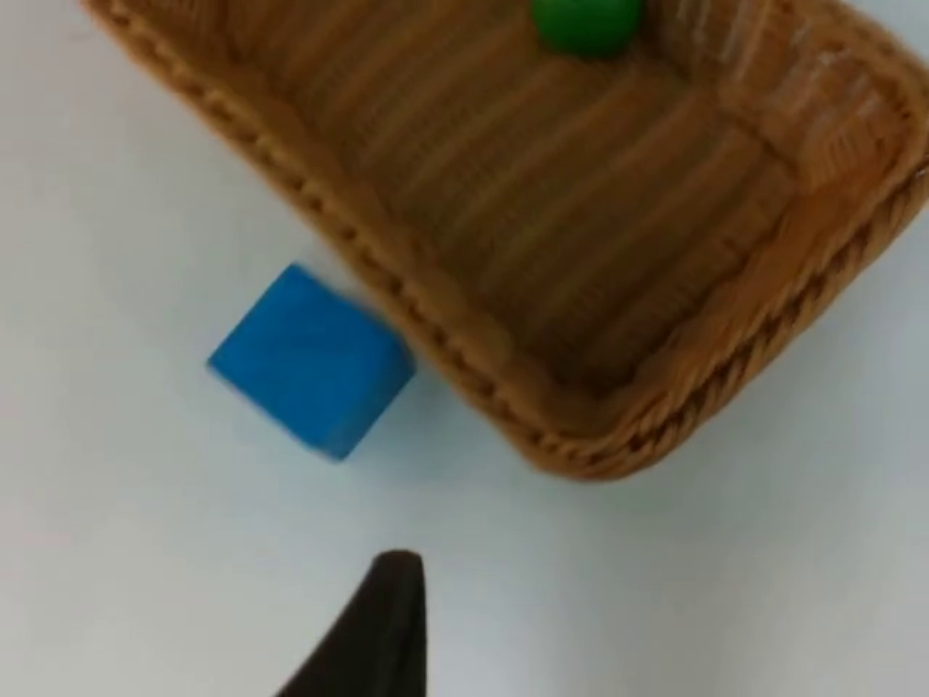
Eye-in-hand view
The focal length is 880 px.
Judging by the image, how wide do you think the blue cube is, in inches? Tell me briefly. Probably around 2.4 in.
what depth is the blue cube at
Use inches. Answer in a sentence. That's 12.0 in.
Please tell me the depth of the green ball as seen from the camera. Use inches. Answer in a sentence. The depth is 13.2 in.
